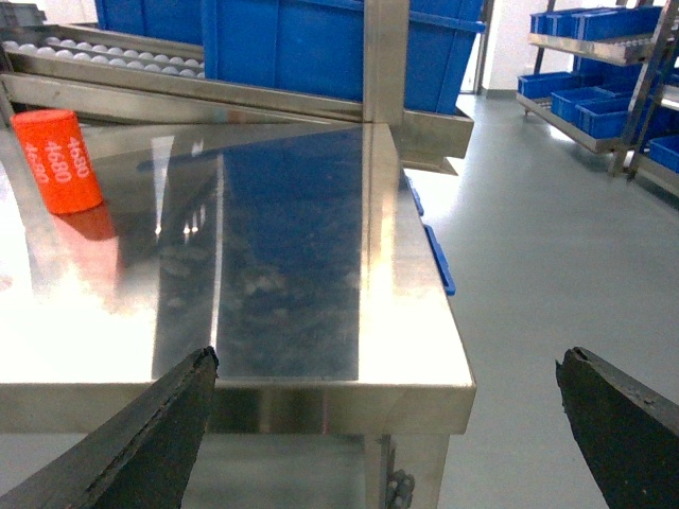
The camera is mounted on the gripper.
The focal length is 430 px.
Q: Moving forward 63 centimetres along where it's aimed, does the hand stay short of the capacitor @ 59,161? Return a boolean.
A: False
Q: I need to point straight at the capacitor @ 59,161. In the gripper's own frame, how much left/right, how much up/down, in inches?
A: Left: 10.3 inches and down: 1.4 inches.
